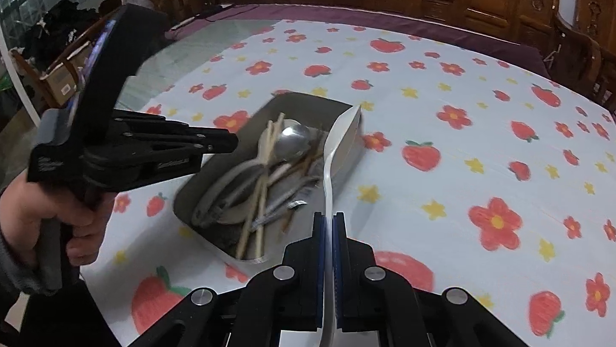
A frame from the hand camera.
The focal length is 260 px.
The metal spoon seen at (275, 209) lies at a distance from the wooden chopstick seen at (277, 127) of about 106 millimeters.
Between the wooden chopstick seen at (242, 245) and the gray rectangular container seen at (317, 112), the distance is 184 millimeters.
